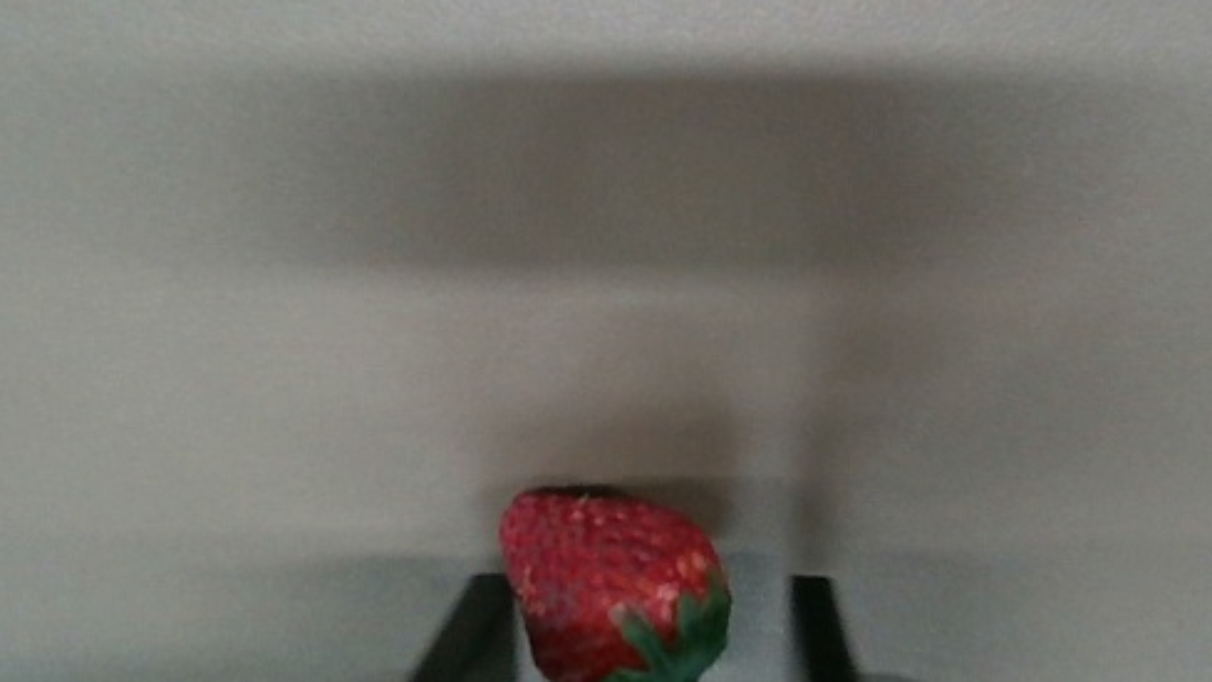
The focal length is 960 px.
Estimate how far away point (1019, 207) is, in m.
0.139
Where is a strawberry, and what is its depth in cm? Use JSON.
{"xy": [615, 576], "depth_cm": 13.0}
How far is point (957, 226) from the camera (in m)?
0.139
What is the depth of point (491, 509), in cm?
15.3
